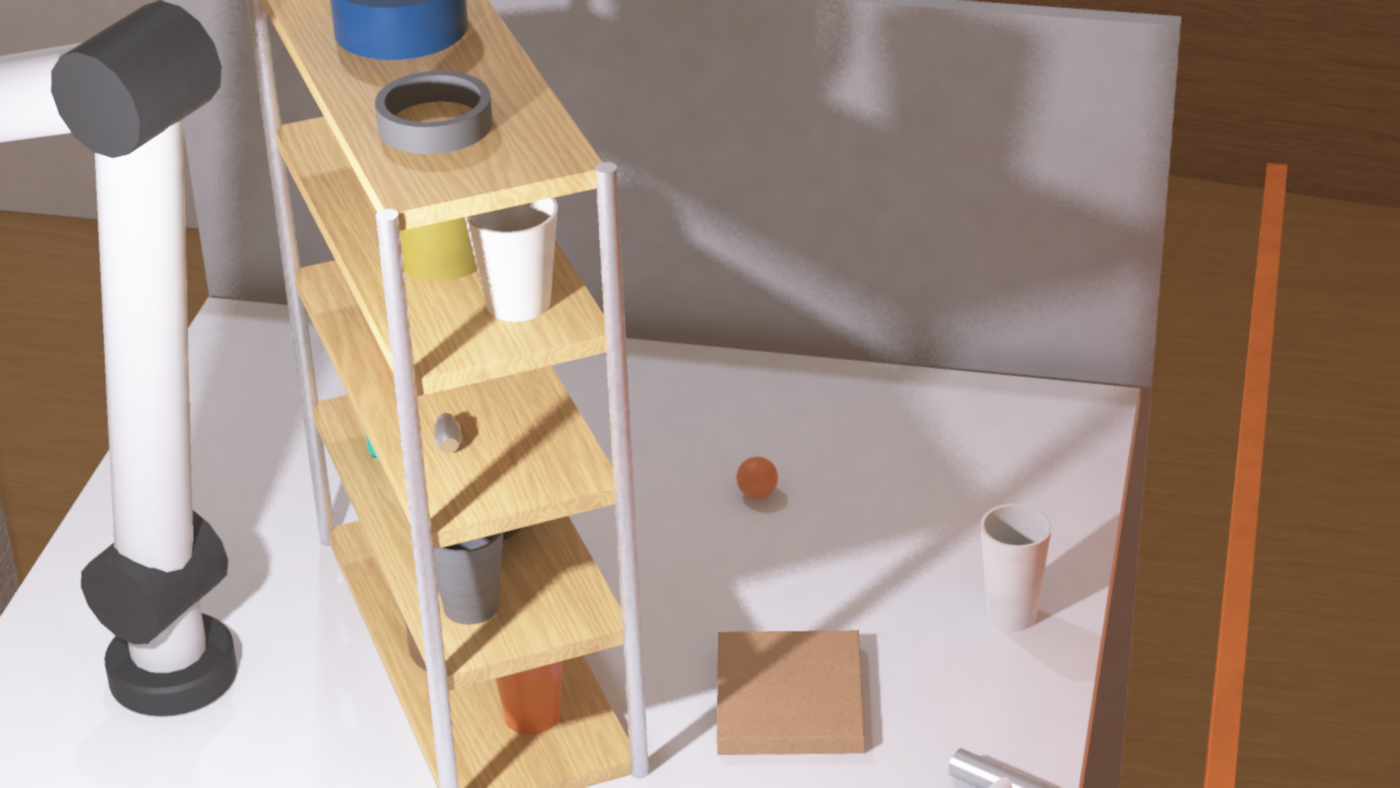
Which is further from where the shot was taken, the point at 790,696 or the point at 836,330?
the point at 836,330

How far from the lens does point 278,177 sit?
8.344 feet

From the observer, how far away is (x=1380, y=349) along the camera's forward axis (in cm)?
460.5

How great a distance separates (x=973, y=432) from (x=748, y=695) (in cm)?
49.5

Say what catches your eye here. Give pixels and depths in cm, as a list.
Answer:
- cup (515, 258): 220.6 cm

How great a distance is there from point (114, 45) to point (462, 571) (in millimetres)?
534

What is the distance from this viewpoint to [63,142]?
16.312ft

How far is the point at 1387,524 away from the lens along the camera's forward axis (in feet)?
13.85

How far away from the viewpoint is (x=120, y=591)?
251.5 centimetres

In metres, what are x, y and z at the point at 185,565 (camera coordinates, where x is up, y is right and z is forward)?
(-0.156, -0.468, 2.532)

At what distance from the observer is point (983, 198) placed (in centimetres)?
291.2

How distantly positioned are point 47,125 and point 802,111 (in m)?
0.91

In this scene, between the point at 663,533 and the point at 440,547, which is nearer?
the point at 440,547

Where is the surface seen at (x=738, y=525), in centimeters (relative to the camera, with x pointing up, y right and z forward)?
(-13.2, 3.9, 279.8)

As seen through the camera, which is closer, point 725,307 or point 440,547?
point 440,547

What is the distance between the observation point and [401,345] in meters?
2.15

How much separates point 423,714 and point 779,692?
0.33m

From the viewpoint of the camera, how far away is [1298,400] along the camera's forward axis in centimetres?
449.3
